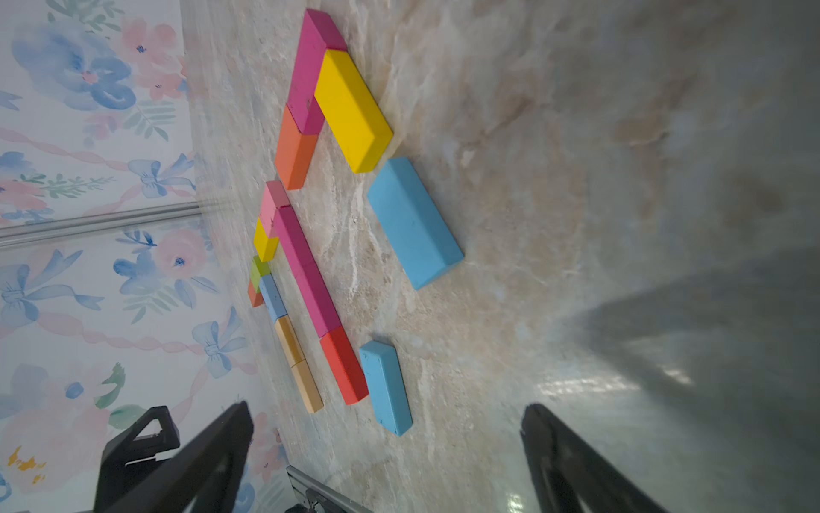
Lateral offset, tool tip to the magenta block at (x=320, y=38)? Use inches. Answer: left 1.6 inches
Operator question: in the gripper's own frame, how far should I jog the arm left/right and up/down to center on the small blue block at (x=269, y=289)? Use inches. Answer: left 6.7 inches; down 4.8 inches
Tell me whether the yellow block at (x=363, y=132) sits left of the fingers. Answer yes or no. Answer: yes
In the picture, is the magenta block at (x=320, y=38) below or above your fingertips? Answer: above
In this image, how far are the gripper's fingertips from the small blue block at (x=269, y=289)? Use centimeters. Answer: 33.8 centimeters
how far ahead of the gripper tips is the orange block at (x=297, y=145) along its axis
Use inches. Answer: 6.4 inches
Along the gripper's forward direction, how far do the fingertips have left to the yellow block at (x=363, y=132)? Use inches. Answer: 3.9 inches
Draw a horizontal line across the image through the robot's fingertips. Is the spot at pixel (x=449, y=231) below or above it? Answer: above
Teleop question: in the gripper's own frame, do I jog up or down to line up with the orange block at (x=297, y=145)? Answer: up
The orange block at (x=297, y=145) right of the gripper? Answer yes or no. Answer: no
